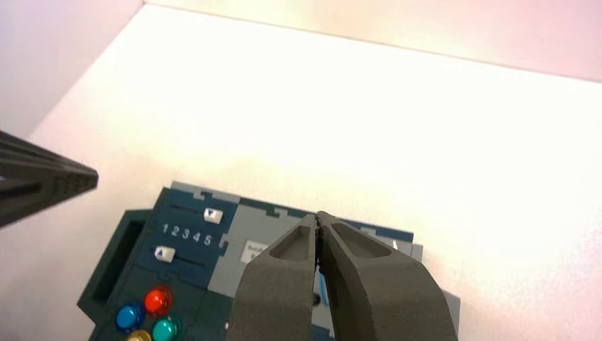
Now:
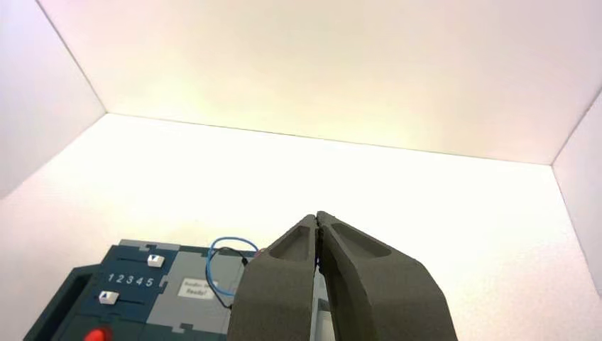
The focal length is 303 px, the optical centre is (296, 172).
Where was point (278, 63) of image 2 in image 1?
out of view
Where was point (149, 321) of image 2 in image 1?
[210, 288]
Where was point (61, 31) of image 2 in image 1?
out of view
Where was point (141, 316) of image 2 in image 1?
[202, 280]
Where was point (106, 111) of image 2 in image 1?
[144, 2]
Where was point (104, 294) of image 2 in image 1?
[160, 251]
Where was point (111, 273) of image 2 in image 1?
[165, 222]
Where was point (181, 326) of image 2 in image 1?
hidden
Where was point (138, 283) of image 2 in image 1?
[196, 239]
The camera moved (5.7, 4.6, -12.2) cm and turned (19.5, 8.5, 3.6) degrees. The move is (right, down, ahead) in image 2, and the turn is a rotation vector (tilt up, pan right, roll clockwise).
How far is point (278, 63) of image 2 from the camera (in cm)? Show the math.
In image 1: out of view, so can't triangulate
Depth by eye ~ 59.3 cm
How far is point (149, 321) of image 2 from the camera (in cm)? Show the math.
In image 1: (210, 288)
Lens distortion: small
Corrected for the turn = (210, 288) rotated by (-19.5, -8.5, -3.6) degrees = (144, 453)
Disparity in y = 453 - 321 = 132 px
Pixels from centre = 453 - 172 = 281 px
Depth = (focal length * move down - pixels from centre * move ahead) / disparity = (303 * 4.6 - 281 * (-12.2)) / 132 = (1393.8 - (-3428.2)) / 132 = 4822 / 132 = 36.5 cm
